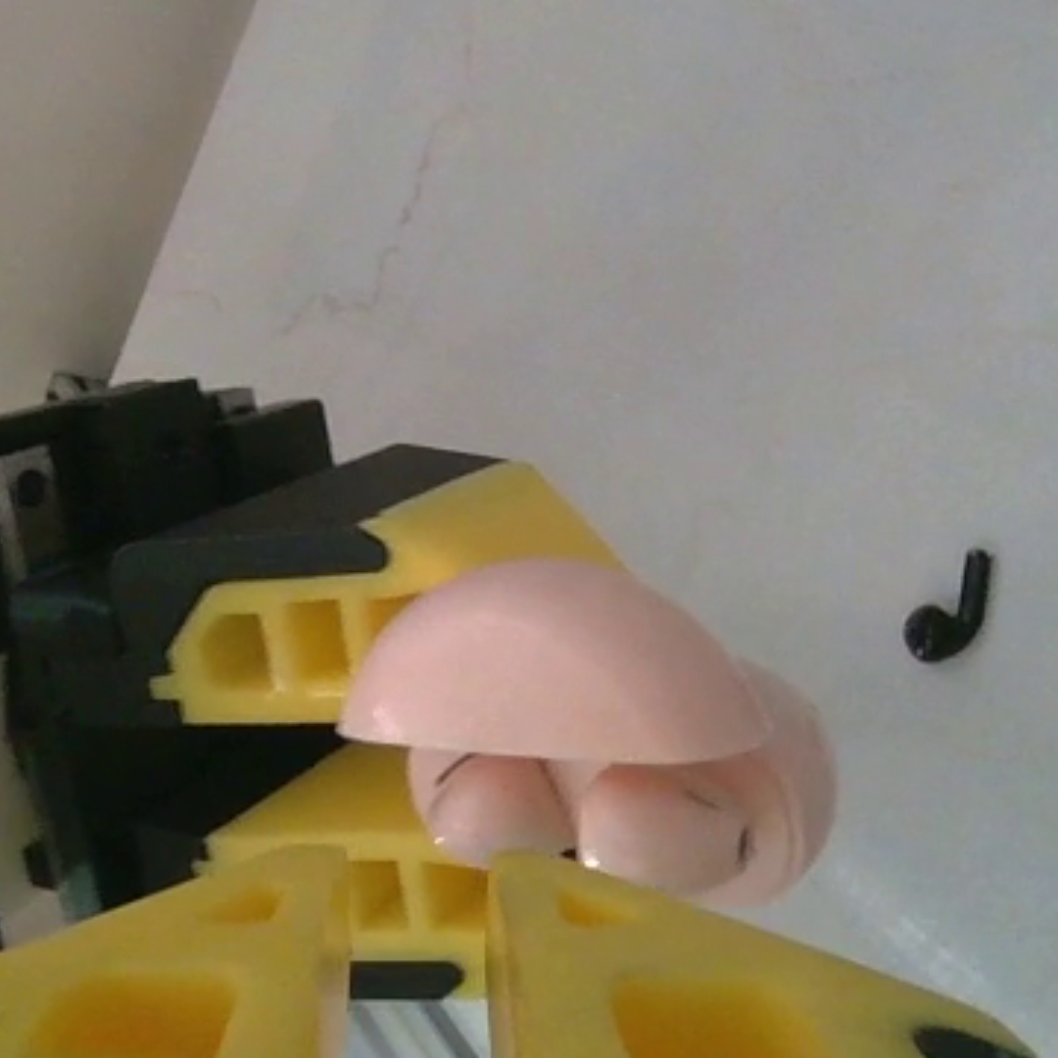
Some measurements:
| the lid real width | 2.4 cm |
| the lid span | 4.6 cm |
